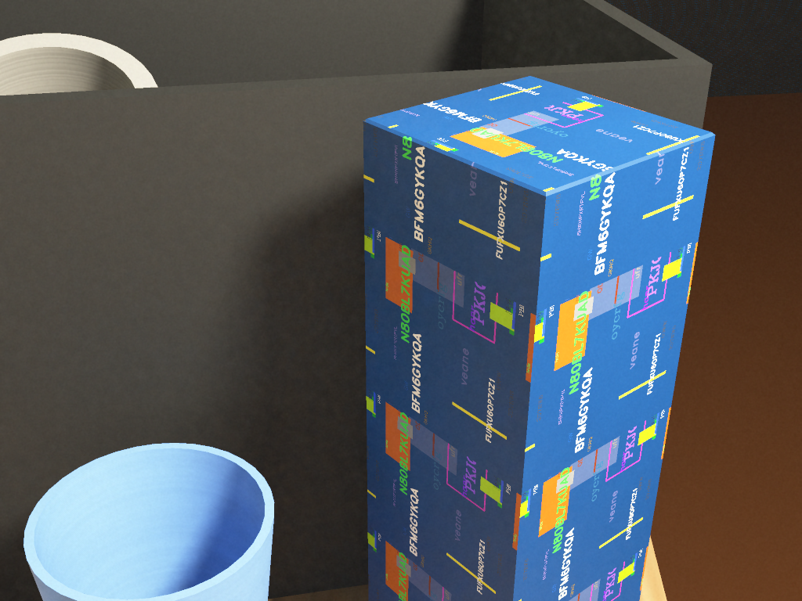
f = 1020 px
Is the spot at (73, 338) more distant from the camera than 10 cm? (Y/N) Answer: Y
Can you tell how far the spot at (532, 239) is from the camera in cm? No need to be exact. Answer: 26
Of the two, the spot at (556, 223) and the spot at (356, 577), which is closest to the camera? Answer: spot at (556, 223)
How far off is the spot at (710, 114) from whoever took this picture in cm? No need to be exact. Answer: 393
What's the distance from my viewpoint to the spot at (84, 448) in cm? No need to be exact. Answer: 38
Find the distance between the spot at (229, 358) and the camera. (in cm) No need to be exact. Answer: 37
